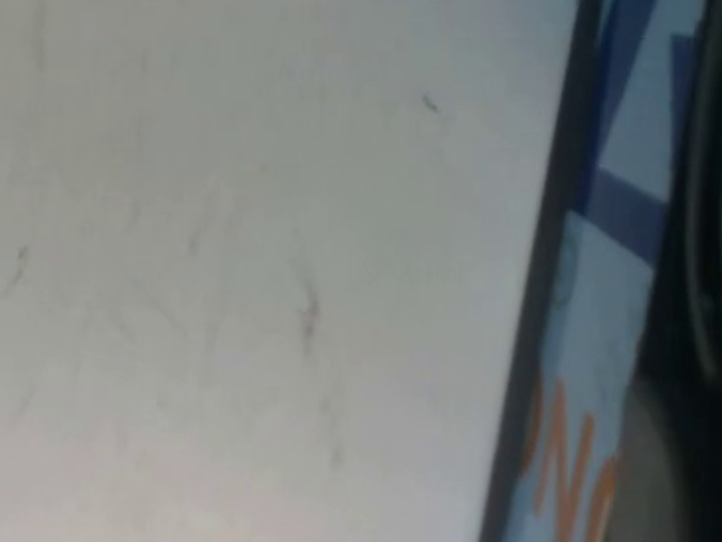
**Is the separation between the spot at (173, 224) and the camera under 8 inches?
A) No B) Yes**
B) Yes

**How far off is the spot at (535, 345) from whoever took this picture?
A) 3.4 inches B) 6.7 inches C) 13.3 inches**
B) 6.7 inches

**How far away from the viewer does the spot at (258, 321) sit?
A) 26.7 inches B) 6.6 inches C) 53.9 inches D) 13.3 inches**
B) 6.6 inches

